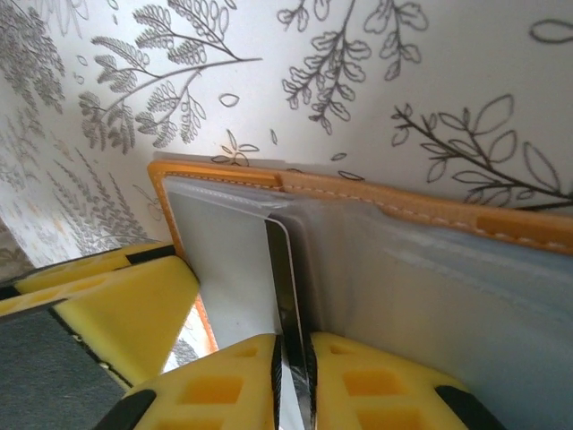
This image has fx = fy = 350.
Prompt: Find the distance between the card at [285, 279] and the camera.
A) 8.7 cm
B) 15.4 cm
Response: A) 8.7 cm

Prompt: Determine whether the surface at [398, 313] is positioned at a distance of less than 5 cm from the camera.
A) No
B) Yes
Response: A) No

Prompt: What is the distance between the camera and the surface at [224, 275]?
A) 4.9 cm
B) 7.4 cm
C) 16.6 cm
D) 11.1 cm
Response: D) 11.1 cm

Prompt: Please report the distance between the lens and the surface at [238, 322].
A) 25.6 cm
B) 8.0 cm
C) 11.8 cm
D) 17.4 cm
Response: C) 11.8 cm

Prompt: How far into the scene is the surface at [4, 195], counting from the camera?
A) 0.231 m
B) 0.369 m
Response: B) 0.369 m

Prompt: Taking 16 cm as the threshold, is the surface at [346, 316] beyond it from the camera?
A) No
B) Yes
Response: A) No

